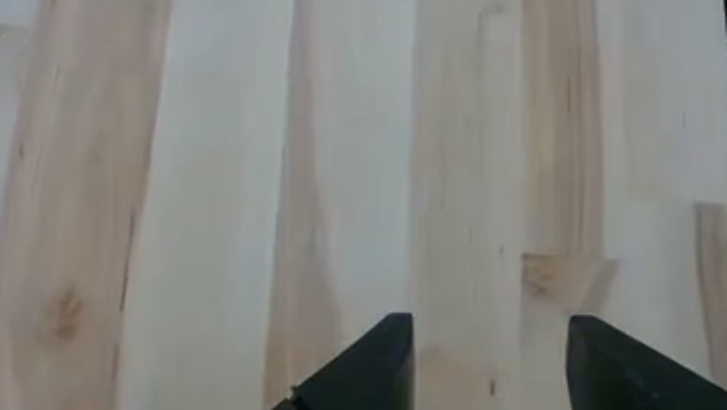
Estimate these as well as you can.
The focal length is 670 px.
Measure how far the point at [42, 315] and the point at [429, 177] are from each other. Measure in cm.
They're about 13.3cm apart.

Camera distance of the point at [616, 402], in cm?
I'd estimate 8.0cm.

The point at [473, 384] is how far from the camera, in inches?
8.9in or so.

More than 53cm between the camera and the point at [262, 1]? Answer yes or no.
no

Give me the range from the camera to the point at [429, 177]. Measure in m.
0.242m from the camera.

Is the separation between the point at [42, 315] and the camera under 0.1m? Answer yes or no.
no

